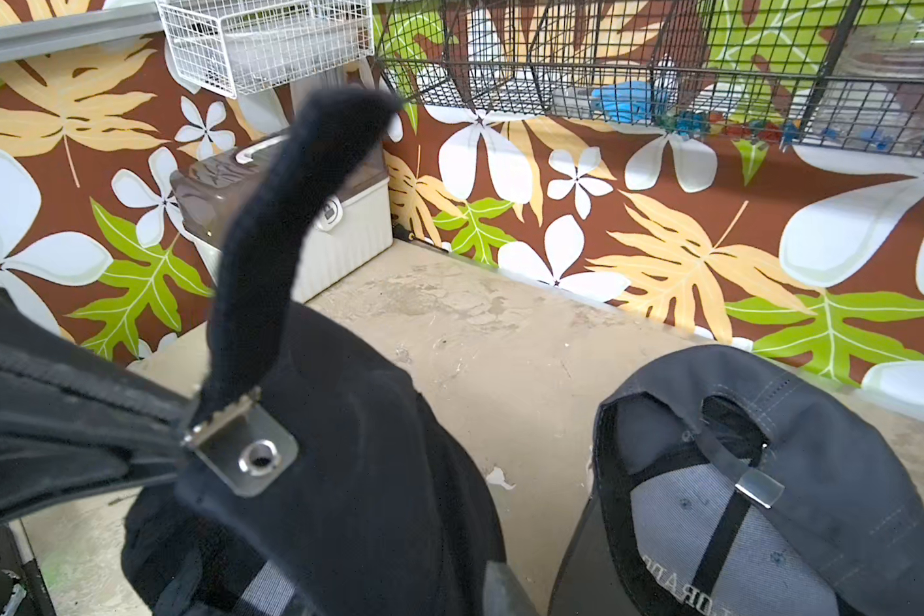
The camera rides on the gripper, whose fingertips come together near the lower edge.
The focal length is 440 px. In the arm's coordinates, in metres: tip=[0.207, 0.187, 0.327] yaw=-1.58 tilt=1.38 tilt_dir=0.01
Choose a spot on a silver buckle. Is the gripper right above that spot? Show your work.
Silver buckle: at (246, 447)
Going straight down, the gripper lands: below the picture
Gap right in the picture ≈ -0.027 m
Gap up in the picture ≈ 0.012 m
Picture right, in the arm's axes = (cos(yaw), sin(yaw)) = (cos(-1.58), sin(-1.58)) = (-0.009, -1.000)
Picture up, in the arm's axes = (-sin(yaw), cos(yaw)) = (1.000, -0.009)
Move = gap right × picture right + gap up × picture up = -0.027 × (-0.009, -1.000) + 0.012 × (1.000, -0.009) = (0.012, 0.027) m
New position = tip + move = (0.207, 0.187) + (0.012, 0.027) = (0.219, 0.214) m
Length of the move = √(0.012² + 0.027²) = 0.030 m
Lined up (within 0.02 m)? 0.030 ≥ 0.02, so no
